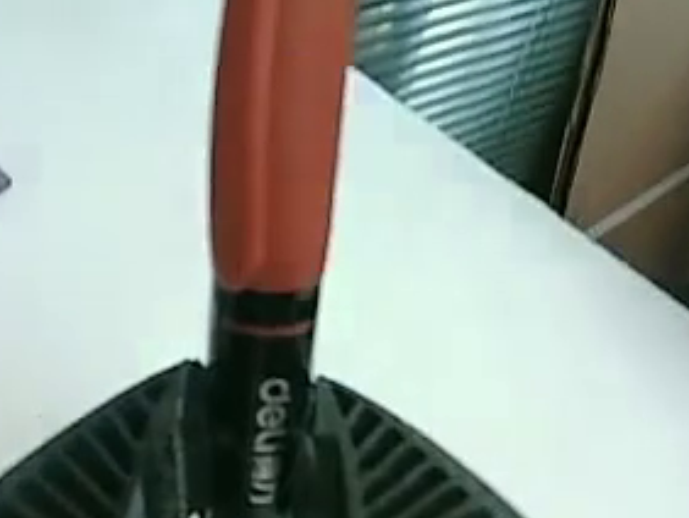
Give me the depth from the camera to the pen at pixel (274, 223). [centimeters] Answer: 12.1 cm
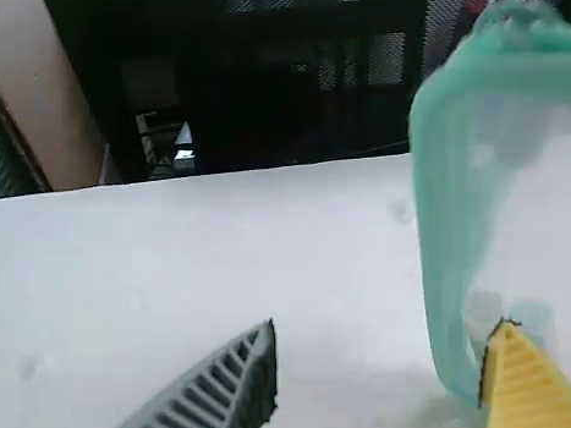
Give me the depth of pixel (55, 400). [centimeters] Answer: 31.5 cm
